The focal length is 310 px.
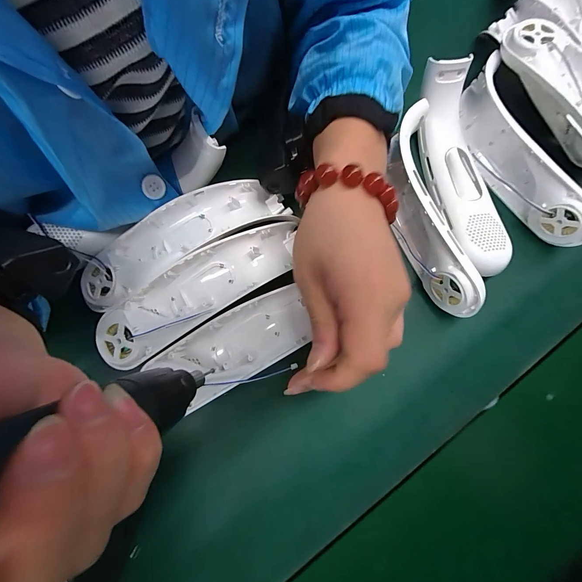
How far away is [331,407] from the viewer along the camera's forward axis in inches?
10.78

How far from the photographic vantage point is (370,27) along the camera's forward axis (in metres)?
0.227

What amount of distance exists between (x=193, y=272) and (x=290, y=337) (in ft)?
0.321

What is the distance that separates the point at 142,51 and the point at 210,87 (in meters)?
0.040

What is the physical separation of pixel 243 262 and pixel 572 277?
12.14 inches

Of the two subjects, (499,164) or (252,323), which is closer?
(252,323)

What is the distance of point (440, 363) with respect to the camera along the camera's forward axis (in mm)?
279

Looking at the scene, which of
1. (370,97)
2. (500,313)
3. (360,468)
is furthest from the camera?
(500,313)

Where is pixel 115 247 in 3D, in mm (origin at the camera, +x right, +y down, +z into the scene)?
(-152, -37, 267)

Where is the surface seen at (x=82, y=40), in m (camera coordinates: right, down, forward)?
(-0.105, -0.125, 0.153)

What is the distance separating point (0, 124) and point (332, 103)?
0.202 meters

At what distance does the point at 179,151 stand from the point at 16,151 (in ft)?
0.398

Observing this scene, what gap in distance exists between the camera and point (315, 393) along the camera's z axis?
0.281m

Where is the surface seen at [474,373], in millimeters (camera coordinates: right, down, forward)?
(165, 74, 275)

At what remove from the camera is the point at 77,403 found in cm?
9.9

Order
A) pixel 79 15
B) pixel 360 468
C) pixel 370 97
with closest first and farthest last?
pixel 79 15
pixel 370 97
pixel 360 468

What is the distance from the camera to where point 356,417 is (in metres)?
0.269

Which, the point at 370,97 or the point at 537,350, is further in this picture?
the point at 537,350

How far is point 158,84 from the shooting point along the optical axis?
191 millimetres

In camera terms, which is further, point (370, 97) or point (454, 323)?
point (454, 323)

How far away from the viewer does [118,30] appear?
0.508 ft

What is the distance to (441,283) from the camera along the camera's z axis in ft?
0.847

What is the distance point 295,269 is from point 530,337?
23.9 centimetres
